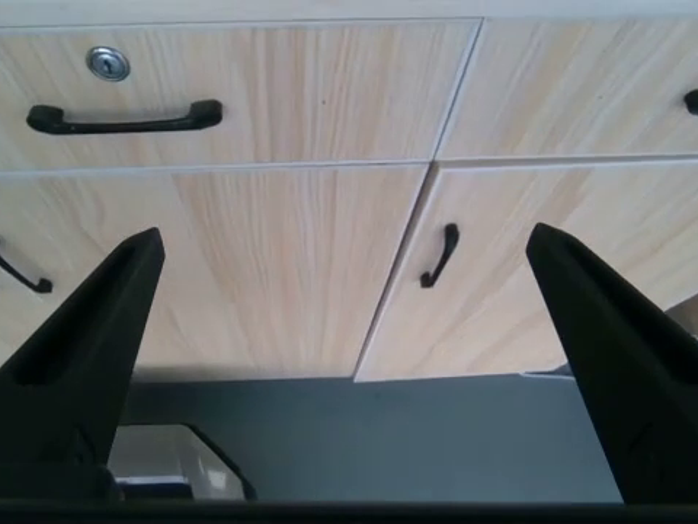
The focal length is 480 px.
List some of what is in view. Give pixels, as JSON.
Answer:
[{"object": "drawers", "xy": [285, 88]}]

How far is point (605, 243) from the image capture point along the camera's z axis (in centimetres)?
50.7

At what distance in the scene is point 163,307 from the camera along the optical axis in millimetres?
600

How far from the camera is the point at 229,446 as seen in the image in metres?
0.994

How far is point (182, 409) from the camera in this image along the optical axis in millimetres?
1007
